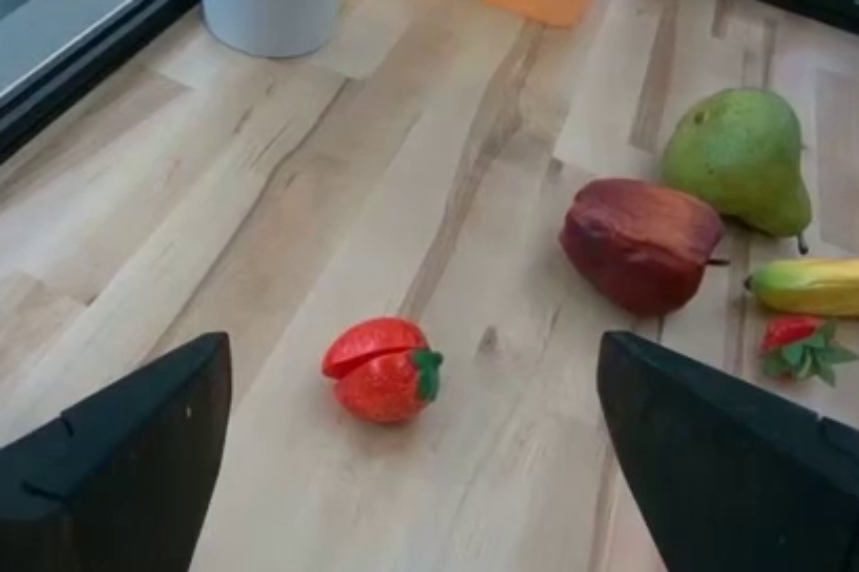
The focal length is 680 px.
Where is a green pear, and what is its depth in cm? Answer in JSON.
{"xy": [733, 150], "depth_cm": 38.7}
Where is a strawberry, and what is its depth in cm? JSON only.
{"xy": [798, 348], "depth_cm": 33.8}
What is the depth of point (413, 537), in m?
0.278
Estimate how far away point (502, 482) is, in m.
0.298
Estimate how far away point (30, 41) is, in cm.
173.2
